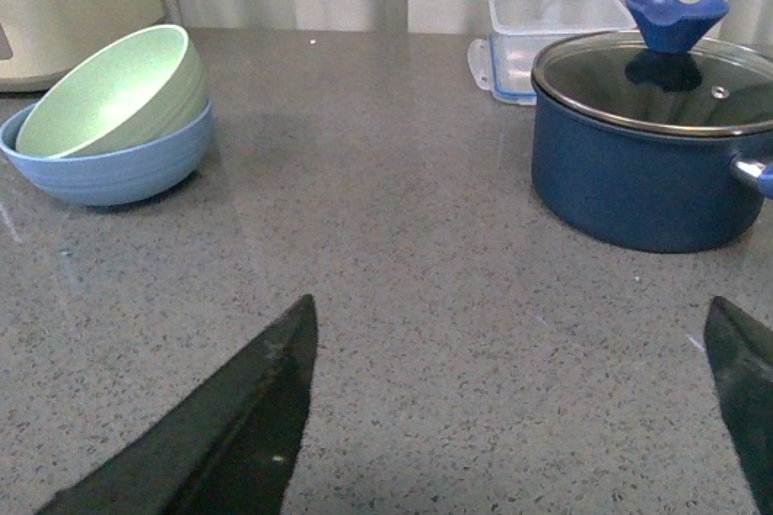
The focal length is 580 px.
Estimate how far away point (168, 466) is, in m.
0.061
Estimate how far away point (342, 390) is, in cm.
27.2
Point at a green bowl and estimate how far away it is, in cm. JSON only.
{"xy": [78, 121], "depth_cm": 43.4}
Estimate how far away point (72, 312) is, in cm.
31.7
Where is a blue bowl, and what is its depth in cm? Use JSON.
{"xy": [133, 174], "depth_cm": 37.1}
